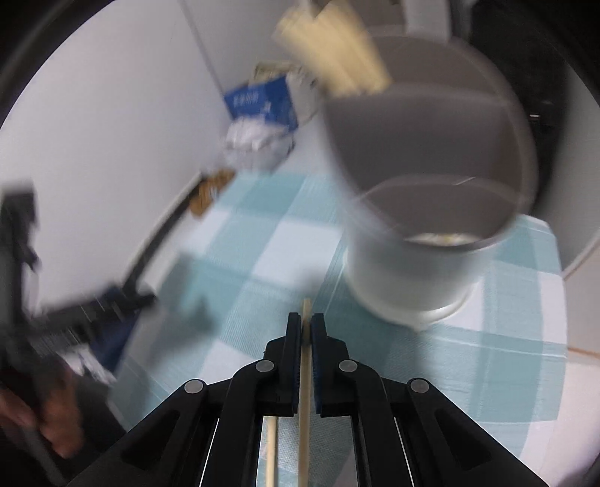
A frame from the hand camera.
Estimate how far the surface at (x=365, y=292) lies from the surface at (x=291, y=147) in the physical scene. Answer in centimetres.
Approximately 113.8 cm.
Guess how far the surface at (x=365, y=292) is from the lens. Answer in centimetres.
That's 16.9 cm.
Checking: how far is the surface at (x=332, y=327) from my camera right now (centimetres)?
17.7 cm from the camera.
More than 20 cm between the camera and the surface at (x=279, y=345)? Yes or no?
no
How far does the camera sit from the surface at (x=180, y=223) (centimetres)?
Its depth is about 100.8 cm.
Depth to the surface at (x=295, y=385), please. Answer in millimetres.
It's about 77 mm away.
